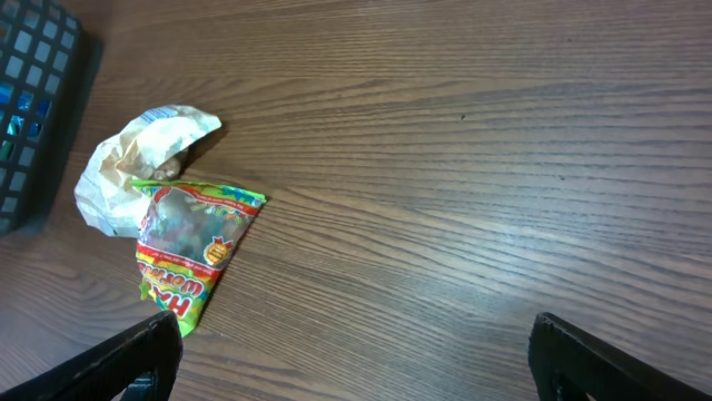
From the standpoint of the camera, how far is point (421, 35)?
1.129ft

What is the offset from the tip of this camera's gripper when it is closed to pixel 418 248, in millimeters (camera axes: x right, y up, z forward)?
(56, -7, 207)

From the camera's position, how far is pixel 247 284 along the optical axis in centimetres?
36.6

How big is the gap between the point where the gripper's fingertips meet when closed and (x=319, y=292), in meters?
0.244

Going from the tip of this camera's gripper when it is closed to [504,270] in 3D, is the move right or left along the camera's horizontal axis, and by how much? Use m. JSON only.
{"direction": "right", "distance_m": 0.115}

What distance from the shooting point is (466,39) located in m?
0.324

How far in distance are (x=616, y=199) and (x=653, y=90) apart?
0.276ft

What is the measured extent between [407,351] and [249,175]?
24.0cm

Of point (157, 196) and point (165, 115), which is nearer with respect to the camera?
point (157, 196)

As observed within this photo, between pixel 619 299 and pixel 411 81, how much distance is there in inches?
9.34

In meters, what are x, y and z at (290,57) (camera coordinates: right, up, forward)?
(-0.070, 0.159, 0.407)

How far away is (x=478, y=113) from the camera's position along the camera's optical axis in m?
0.305

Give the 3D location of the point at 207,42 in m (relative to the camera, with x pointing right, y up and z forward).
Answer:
(-0.192, 0.206, 0.475)

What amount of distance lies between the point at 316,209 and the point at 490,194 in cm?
15.8

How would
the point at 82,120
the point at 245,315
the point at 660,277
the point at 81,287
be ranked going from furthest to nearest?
1. the point at 82,120
2. the point at 81,287
3. the point at 245,315
4. the point at 660,277

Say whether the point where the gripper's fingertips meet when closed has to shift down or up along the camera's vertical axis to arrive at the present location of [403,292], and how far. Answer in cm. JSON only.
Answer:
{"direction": "down", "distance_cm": 4.3}

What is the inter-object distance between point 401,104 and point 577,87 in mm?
143

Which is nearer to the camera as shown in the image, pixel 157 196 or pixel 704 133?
pixel 704 133

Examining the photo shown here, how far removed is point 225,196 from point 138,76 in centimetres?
29.8

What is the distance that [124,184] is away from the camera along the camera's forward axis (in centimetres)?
41.7

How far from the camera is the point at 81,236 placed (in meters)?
0.498

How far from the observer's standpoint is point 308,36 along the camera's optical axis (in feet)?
1.323

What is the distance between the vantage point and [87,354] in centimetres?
6.9

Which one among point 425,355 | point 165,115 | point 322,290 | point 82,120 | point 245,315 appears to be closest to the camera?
point 425,355

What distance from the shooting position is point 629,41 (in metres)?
0.270

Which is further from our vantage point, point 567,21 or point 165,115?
point 165,115

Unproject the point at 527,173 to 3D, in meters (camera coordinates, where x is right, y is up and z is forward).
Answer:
(0.136, 0.020, 0.279)
